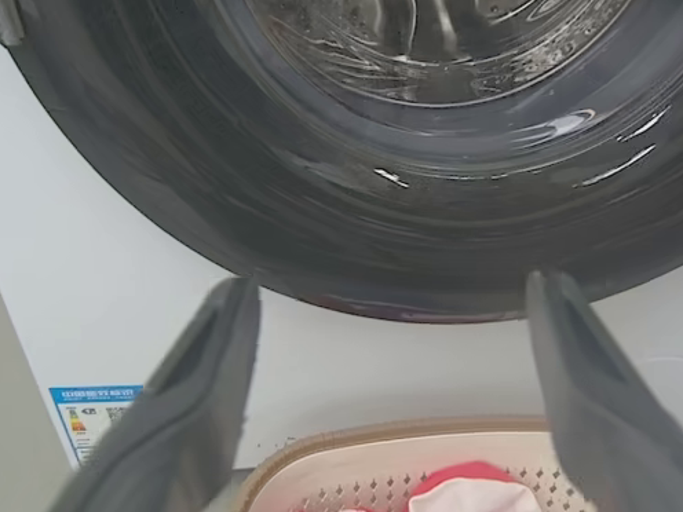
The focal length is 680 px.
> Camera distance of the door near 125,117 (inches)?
I'd estimate 14.5 inches.
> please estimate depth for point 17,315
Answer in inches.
Looks like 19.2 inches.
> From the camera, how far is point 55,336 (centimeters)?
Roughly 50.1 centimeters.
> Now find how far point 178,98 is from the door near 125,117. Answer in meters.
Somewhere around 0.029 meters.
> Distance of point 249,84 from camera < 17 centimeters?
No.
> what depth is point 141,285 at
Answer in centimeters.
Roughly 47.4 centimeters.
